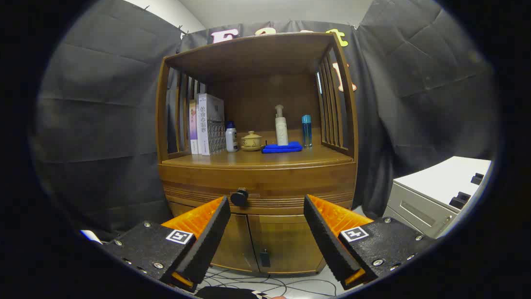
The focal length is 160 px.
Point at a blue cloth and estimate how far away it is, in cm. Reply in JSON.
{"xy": [292, 147], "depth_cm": 52.9}
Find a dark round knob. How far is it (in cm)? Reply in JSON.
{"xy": [239, 196], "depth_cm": 31.1}
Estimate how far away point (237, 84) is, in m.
0.723
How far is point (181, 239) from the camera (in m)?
0.057
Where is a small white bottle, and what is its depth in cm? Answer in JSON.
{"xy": [280, 120], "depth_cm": 61.7}
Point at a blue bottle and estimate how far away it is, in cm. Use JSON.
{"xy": [305, 116], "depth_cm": 58.8}
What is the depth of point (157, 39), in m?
0.916
